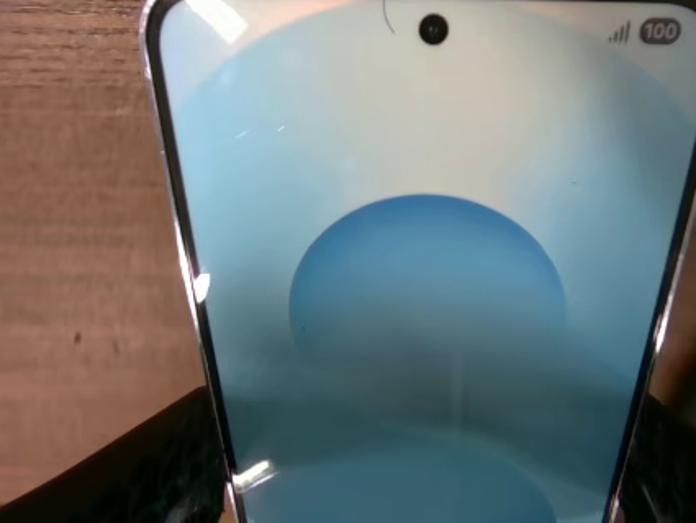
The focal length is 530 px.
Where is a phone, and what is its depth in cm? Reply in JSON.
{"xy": [438, 131], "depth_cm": 6.9}
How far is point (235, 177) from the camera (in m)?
0.071
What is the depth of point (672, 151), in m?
0.070
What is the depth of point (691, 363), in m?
0.122
